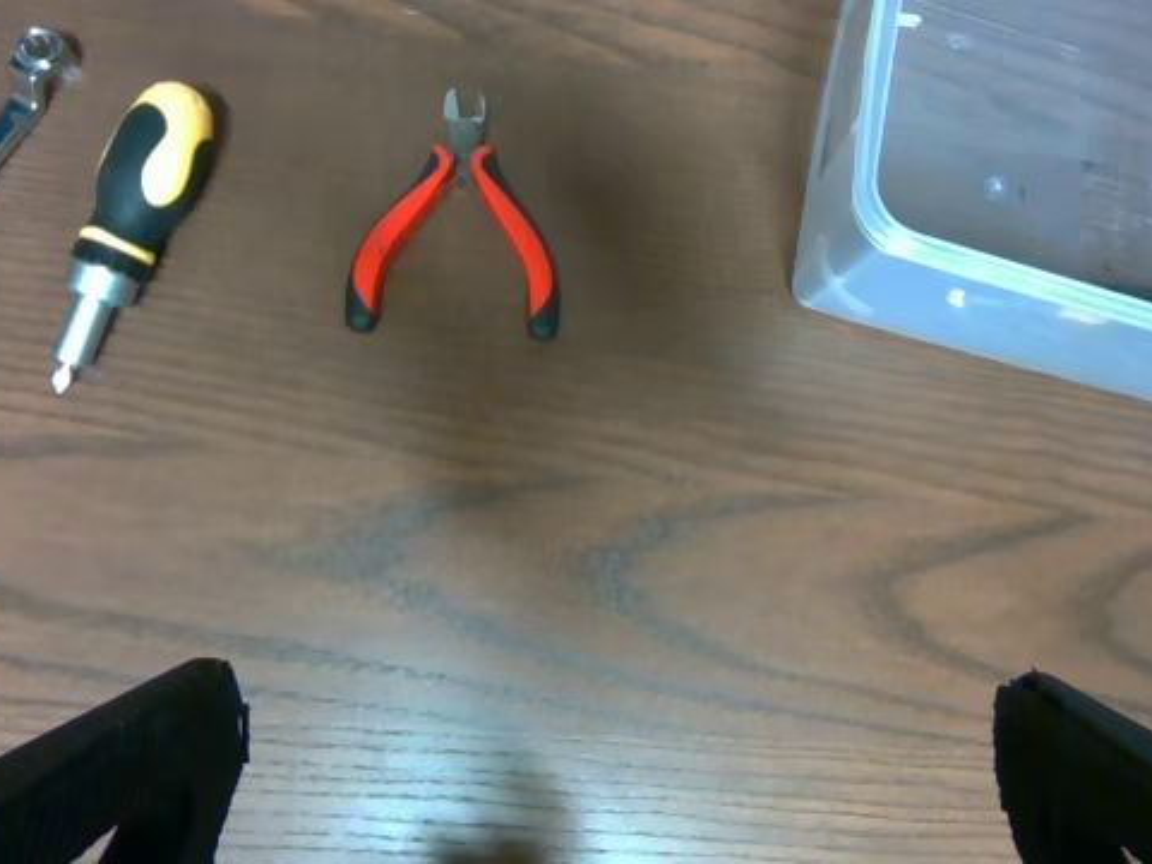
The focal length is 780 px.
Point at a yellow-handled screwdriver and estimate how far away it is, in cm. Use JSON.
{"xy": [157, 157], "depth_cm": 27.6}
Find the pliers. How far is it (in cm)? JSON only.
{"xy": [462, 159], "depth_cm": 31.9}
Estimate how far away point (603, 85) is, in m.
0.333
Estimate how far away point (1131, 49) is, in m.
0.370
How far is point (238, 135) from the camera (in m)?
0.308
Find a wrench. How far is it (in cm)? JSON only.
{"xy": [46, 61], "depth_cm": 29.4}
